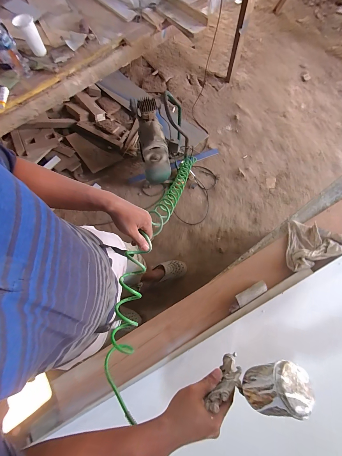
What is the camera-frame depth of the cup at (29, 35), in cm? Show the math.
Edge pixels: (18, 15), (46, 54)
Actual size across the view ≈ 22.2 cm
Apparent size = sqrt((46 - 18)^2 + (54 - 15)^2) = 48 px
Focal length ≈ 210 px
Depth = focal length * actual size / apparent size = 210 * 22.2 / 48 = 97.1 cm
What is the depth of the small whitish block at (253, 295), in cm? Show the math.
Edge pixels: (237, 302), (266, 284)
Actual size across the view ≈ 10.7 cm
Apparent size = sqrt((266 - 237)^2 + (302 - 284)^2) = 34 px
Depth = focal length * actual size / apparent size = 210 * 10.7 / 34 = 66.1 cm
